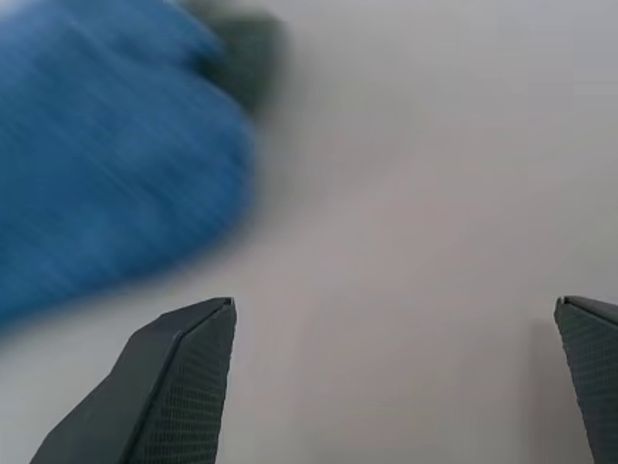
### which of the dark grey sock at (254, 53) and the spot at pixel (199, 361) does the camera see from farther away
The dark grey sock at (254, 53).

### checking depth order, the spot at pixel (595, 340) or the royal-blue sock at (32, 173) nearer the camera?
The spot at pixel (595, 340).

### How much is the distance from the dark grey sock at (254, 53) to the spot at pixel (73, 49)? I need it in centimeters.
Approximately 5.4 cm.

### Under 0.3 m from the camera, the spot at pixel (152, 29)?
Yes.

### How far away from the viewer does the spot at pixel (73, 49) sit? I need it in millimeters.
Approximately 174 mm.

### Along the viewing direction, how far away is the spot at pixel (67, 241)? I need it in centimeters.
Approximately 15.7 cm.

